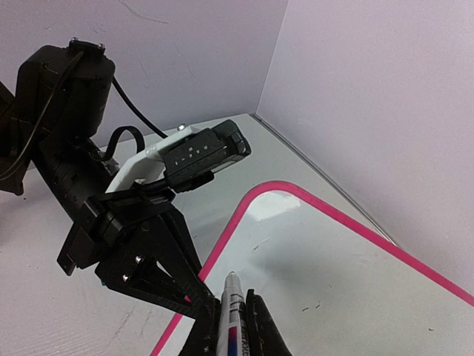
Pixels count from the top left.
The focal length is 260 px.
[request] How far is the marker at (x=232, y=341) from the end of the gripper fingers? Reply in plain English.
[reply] Estimated at 3.1cm.
